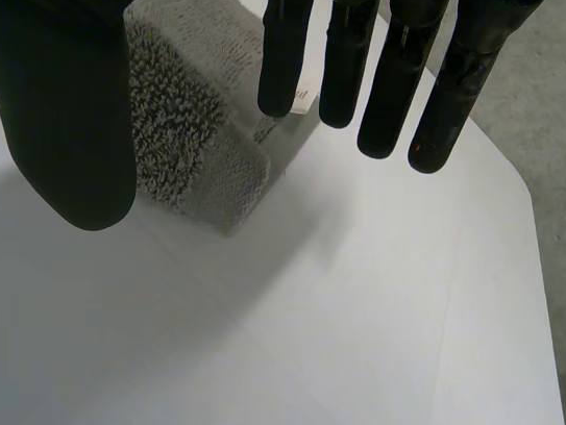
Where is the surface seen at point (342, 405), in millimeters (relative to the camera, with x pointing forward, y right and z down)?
(168, 24, 79)

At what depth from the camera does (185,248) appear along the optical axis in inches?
6.05

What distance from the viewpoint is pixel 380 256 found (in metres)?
0.23

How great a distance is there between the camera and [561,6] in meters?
0.49

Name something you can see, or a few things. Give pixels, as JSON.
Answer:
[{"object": "small white label", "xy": [300, 99]}]

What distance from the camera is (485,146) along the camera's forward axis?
54.8cm

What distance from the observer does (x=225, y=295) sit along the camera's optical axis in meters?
0.16

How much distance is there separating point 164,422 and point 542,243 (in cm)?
67.5

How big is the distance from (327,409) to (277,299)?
1.86 inches

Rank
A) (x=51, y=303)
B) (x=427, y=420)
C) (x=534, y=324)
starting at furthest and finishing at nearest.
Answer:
(x=534, y=324), (x=427, y=420), (x=51, y=303)

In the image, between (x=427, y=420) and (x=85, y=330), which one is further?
(x=427, y=420)

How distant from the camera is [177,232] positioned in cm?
15.5

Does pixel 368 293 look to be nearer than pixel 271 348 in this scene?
No

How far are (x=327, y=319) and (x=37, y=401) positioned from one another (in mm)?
114

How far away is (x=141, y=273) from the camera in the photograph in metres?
0.14

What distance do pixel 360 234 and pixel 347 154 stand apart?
0.06 meters

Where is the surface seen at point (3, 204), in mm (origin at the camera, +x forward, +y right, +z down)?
(122, -84, -2)

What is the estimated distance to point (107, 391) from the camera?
0.12 metres
